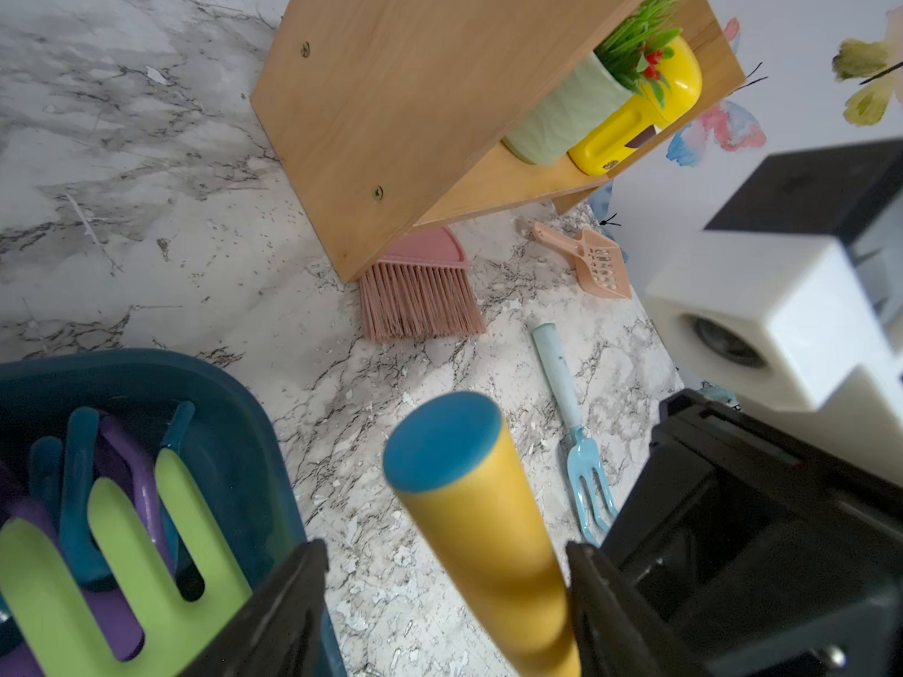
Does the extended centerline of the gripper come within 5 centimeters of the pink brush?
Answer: yes
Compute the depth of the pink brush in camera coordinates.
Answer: 31.8 centimeters
